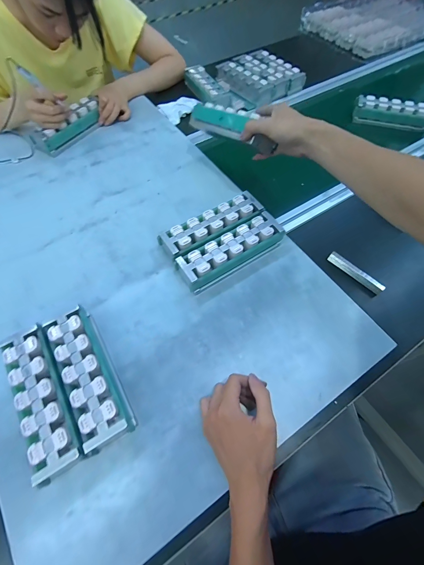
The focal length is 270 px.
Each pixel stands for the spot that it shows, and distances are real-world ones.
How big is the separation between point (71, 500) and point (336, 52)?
4.645 ft

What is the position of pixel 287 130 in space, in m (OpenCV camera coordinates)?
(0.118, -0.237, 0.420)

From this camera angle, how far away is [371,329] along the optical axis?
43.1 cm

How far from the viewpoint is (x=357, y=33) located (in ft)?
3.001

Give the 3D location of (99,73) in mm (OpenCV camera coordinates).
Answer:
(-320, -594, 767)

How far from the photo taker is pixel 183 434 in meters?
0.358

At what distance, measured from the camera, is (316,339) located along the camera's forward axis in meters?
0.425

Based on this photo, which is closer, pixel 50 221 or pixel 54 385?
pixel 54 385

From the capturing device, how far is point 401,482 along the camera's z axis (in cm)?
90.4

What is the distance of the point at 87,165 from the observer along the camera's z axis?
62.0 centimetres

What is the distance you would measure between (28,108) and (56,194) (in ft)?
0.629

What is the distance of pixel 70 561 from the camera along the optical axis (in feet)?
0.998

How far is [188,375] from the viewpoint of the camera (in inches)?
15.55

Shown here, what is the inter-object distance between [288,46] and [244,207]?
3.498ft

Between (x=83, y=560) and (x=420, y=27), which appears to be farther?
(x=420, y=27)

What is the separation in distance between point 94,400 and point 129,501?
5.01 inches

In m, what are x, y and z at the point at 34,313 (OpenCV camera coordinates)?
(-0.285, 0.049, 0.434)

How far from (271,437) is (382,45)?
1.214 metres

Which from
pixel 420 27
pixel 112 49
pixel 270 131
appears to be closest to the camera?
pixel 270 131

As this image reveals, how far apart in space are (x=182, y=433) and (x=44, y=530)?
0.188 metres

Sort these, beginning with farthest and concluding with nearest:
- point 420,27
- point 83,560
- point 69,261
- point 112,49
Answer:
point 420,27, point 112,49, point 69,261, point 83,560

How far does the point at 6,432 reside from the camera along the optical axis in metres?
0.369

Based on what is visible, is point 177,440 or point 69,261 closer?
point 177,440
